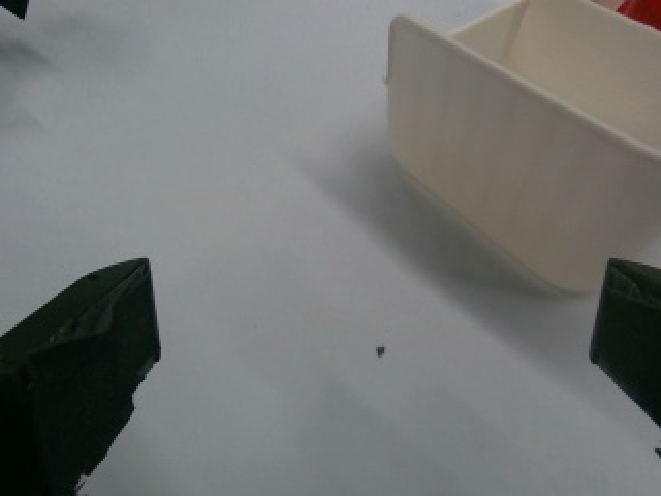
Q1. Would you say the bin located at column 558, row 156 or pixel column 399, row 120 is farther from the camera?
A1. pixel column 399, row 120

